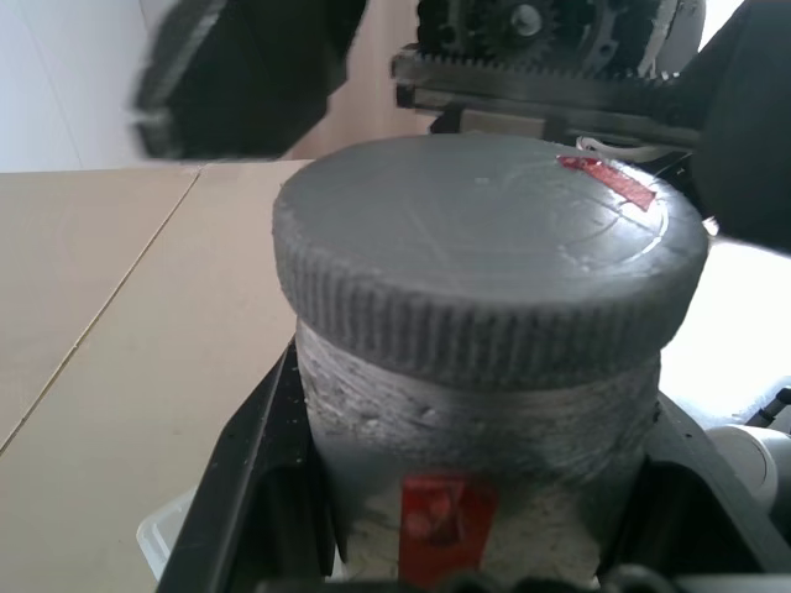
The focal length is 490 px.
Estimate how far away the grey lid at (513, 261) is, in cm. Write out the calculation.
Physical size ~ 5.0 cm
Edges: (277, 261), (703, 261)
Apparent size = 703 - 277 = 426 px
Distance = focal length * physical size / apparent size = 490 * 5.0 / 426 = 5.8 cm
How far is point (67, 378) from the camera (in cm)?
31.9
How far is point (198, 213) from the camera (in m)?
0.54
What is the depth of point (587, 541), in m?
0.07
